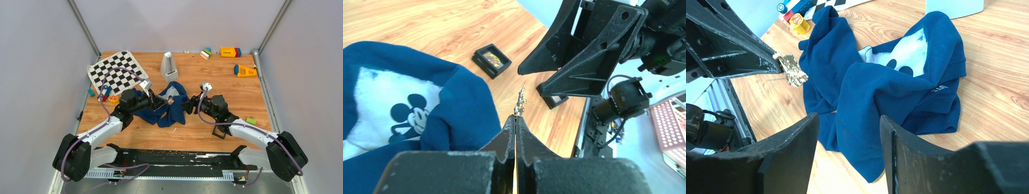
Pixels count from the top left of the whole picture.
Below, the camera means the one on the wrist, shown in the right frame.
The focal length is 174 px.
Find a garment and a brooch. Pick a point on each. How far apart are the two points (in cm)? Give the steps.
Garment: pixel (880, 85), depth ≈ 17.8 cm
Brooch: pixel (792, 71), depth ≈ 16.8 cm
Gap across the image ≈ 8.8 cm
Depth gap = 17.8 − 16.8 = 1.0 cm
Total distance = √(gap across the image² + depth gap²) = √(8.8² + 1.0²) = 8.9 cm
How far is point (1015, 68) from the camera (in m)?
0.238
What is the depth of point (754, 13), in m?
0.598
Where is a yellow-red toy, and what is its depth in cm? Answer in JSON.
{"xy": [799, 24], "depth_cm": 47.4}
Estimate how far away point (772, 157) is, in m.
0.068
